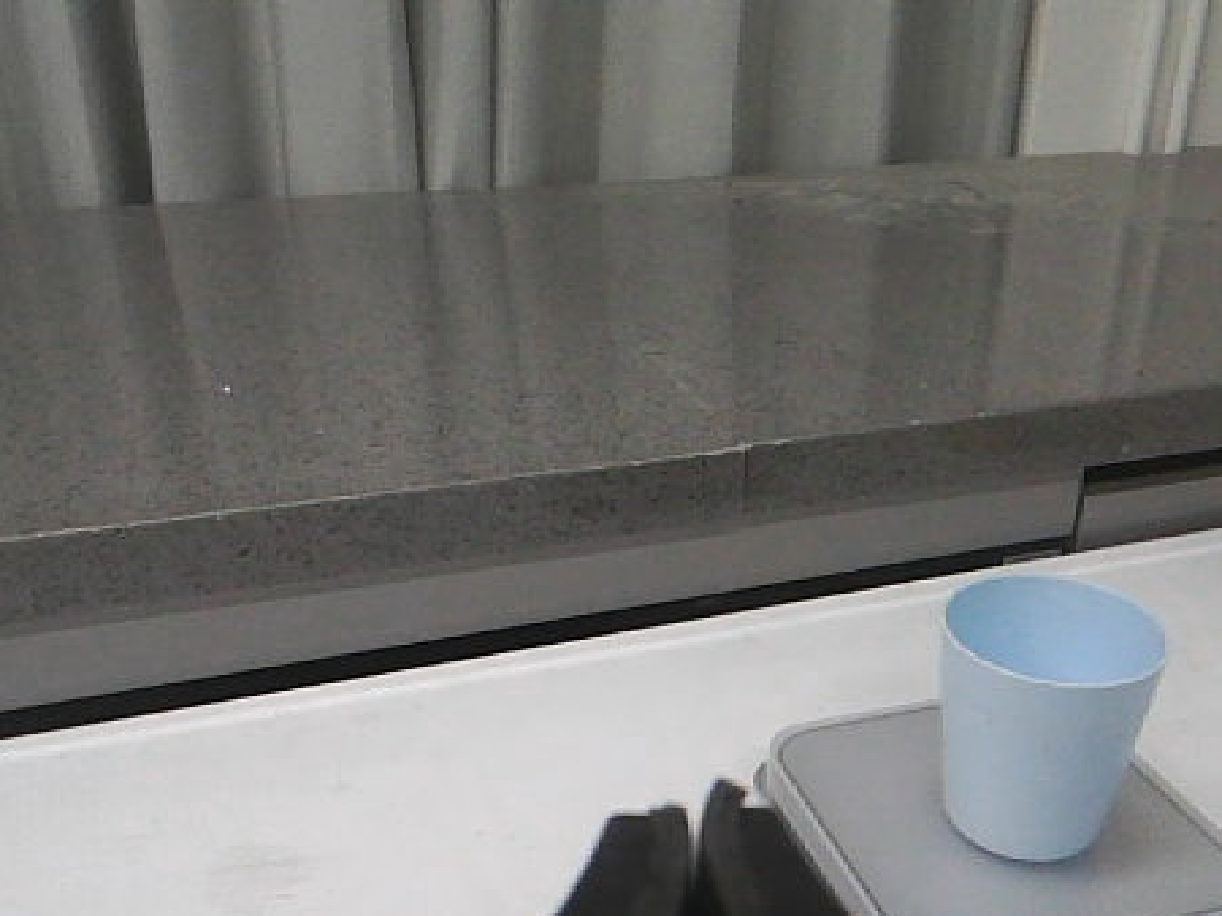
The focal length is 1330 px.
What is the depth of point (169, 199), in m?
1.077
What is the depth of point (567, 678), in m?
0.646
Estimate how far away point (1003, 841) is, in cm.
47.1
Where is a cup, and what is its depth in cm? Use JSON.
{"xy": [1017, 684], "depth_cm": 43.0}
